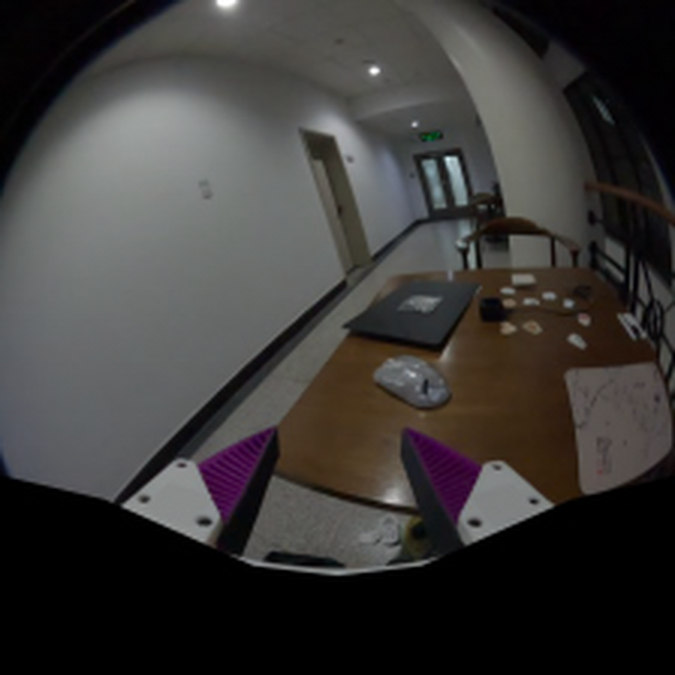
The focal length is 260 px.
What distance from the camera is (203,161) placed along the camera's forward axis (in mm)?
1476

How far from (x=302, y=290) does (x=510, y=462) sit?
2.595 m

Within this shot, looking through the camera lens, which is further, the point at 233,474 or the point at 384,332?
the point at 384,332

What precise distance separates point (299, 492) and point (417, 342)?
3.097ft

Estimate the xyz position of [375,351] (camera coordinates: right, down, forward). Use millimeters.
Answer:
(71, 27, 500)

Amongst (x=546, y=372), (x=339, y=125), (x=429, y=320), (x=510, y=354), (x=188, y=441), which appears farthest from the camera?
(x=339, y=125)

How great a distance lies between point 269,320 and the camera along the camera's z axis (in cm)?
228.8

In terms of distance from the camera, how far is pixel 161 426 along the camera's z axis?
1404 mm

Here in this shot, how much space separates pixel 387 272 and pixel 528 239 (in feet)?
7.627

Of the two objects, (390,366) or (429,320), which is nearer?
(390,366)

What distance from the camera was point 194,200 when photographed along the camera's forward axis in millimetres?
1506

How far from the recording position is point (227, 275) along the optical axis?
73.49 inches

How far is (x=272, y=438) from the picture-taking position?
0.132 meters

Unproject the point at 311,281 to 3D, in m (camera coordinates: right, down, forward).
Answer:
(-0.282, -0.592, 2.798)

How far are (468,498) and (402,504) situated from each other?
0.631 ft

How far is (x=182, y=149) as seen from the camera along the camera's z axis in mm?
1283

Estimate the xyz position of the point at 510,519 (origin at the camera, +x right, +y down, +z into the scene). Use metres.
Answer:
(0.056, 0.059, 0.054)

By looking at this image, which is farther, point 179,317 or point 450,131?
point 450,131

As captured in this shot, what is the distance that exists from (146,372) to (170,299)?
50.0 centimetres

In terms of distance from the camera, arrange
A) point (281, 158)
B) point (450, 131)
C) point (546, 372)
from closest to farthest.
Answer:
point (546, 372)
point (281, 158)
point (450, 131)

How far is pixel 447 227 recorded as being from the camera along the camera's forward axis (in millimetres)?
5558

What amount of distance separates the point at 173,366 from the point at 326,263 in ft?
6.833

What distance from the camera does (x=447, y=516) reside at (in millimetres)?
68
